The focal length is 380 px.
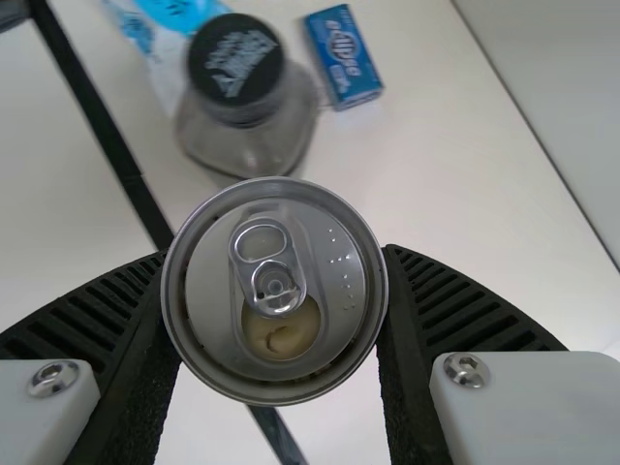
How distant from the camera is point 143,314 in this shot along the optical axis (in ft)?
0.287

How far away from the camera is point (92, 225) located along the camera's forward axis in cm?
29.4

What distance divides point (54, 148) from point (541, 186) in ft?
1.316

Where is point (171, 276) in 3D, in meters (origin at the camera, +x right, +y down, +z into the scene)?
(-0.034, 0.011, 0.092)

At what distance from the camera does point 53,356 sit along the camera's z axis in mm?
72

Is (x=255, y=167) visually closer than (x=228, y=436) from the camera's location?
Yes

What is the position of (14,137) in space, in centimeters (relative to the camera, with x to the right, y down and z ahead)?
(-23.3, -7.5, 29.6)

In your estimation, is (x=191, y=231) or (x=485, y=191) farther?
(x=485, y=191)

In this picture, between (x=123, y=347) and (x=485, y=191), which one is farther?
(x=485, y=191)

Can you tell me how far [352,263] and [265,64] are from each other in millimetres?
90

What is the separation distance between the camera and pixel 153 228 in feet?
0.974

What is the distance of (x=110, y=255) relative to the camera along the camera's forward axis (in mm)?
293

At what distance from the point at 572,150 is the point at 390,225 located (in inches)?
6.56

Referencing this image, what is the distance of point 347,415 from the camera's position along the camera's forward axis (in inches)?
11.61

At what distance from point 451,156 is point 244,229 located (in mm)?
273

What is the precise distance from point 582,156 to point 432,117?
0.415 ft

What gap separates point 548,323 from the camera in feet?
1.026

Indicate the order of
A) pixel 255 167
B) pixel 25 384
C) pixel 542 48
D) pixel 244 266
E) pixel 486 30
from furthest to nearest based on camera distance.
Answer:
pixel 486 30 > pixel 542 48 > pixel 255 167 > pixel 244 266 > pixel 25 384

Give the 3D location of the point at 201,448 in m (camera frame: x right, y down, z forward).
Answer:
(-0.083, 0.163, 0.284)

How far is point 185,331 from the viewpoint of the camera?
9.0 centimetres

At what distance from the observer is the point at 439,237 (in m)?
0.313

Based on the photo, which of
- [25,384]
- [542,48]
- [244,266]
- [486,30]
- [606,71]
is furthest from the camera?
[486,30]

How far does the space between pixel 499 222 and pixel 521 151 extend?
0.216 ft
